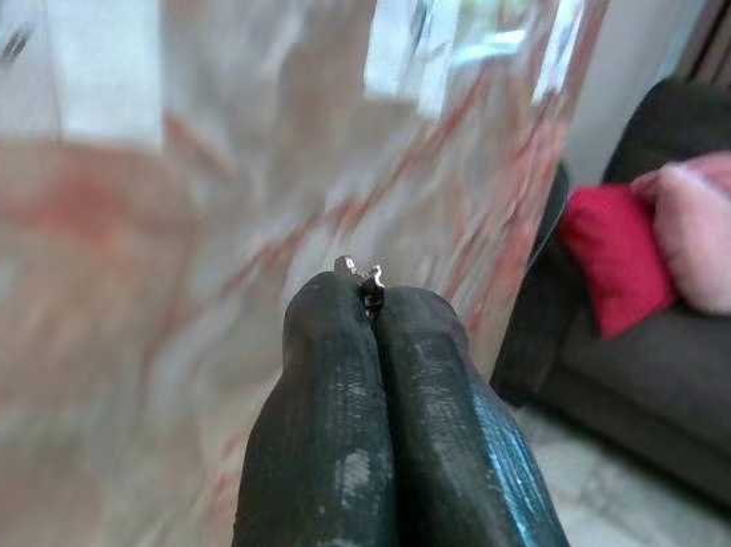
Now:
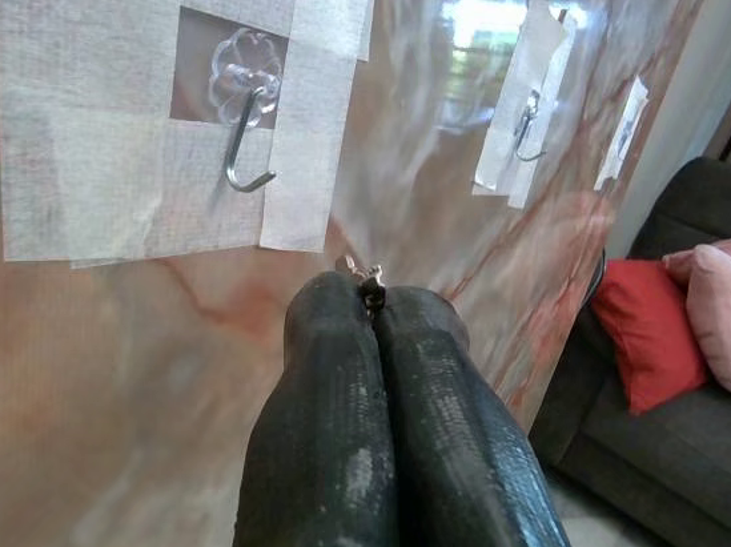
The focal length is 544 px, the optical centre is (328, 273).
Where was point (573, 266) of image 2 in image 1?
[520, 185]
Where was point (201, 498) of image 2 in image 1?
[63, 423]
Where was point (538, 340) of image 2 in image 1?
[489, 264]
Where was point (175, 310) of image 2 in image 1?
out of view
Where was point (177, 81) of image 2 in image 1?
out of view
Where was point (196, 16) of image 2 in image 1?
out of view
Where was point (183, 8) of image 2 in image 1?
out of view
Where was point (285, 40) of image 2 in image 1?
out of view
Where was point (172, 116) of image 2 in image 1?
out of view
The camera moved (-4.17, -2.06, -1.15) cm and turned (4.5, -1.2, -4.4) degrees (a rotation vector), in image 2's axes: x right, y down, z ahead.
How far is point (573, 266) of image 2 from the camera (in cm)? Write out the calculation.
Match in image 1: (520, 185)
Lens distortion: small
Without the rotation = (520, 185) rotated by (-4.5, 1.2, 4.4) degrees = (536, 243)
Parallax in x = 536 − 573 = -37 px
Pixels from centre = 536 − 328 = 208 px
Depth = (focal length × move right − pixels from centre × move ahead) / parallax = (544 × (-4.17) − 208 × (-1.15)) / (-37) = (-2268.48 − (-239.2)) / (-37) = -2029.28 / (-37) = 54.8 cm
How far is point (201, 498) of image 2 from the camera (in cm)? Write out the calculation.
Match in image 1: (63, 423)
Lens distortion: small
Without the rotation = (63, 423) rotated by (-4.5, 1.2, 4.4) degrees = (58, 447)
Parallax in x = 58 − 201 = -143 px
Pixels from centre = 58 − 328 = -270 px
Depth = (focal length × move right − pixels from centre × move ahead) / parallax = (544 × (-4.17) − (-270) × (-1.15)) / (-143) = (-2268.48 − 310.5) / (-143) = -2578.98 / (-143) = 18.0 cm
